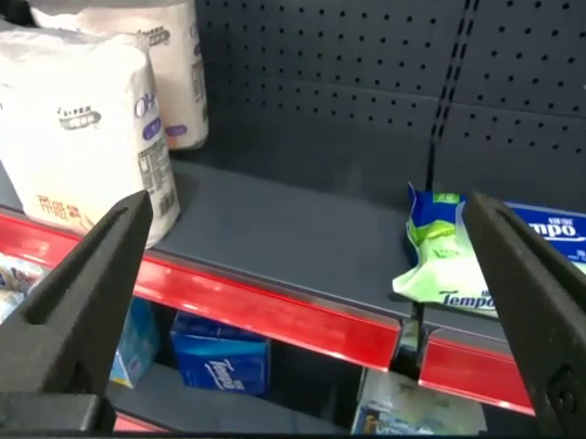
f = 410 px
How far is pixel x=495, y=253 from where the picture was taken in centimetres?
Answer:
approx. 11.4 cm
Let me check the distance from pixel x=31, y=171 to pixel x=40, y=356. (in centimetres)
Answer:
approx. 31.2 cm
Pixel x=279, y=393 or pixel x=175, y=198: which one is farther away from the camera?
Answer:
pixel x=279, y=393
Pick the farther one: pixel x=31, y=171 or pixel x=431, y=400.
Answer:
pixel x=431, y=400
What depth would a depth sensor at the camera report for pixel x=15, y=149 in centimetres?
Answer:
approx. 31.4 cm
